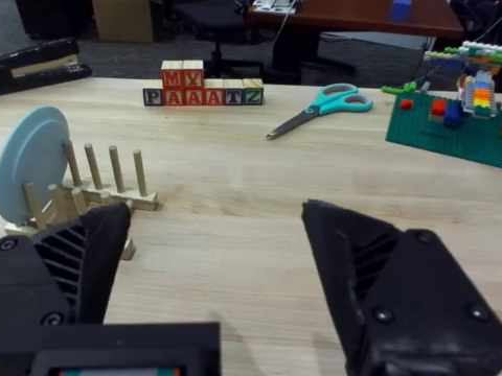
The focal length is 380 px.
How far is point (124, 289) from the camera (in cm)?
33.0
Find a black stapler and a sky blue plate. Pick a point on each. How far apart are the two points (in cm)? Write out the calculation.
Black stapler: at (43, 66), depth ~ 62.1 cm
Sky blue plate: at (31, 162), depth ~ 33.4 cm
Gap in the image plane ~ 20.8 cm
Depth gap = 62.1 - 33.4 = 28.7 cm
Total distance = sqrt(gap in the image plane**2 + depth gap**2) = sqrt(20.8**2 + 28.7**2) = 35.4 cm
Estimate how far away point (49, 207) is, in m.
0.371
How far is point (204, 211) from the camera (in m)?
0.403
